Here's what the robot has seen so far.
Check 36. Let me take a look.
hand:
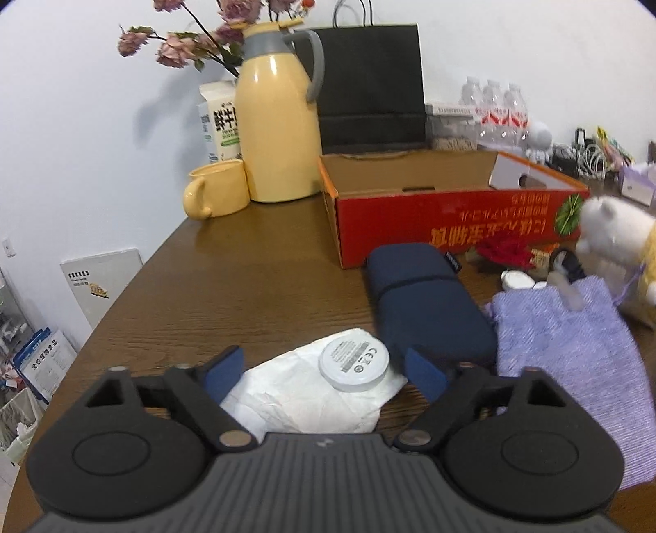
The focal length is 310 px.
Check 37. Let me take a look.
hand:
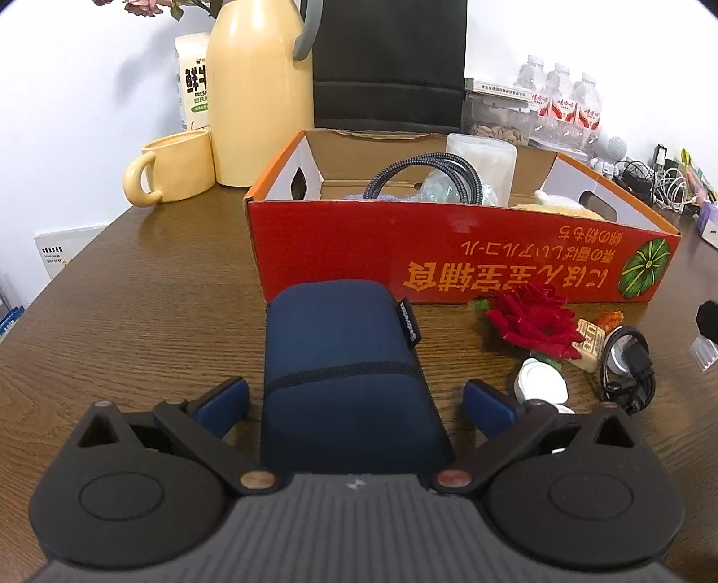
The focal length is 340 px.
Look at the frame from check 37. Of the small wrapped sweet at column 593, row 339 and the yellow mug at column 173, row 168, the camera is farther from the yellow mug.
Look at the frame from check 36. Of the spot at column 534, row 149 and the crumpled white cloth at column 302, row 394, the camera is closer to the crumpled white cloth at column 302, row 394.
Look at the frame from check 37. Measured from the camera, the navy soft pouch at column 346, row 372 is 5.2 inches away.
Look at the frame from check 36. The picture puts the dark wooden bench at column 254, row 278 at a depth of 11.8 inches.
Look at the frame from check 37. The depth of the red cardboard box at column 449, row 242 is 7.0 inches.
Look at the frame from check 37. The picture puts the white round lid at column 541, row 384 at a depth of 5.7 inches.
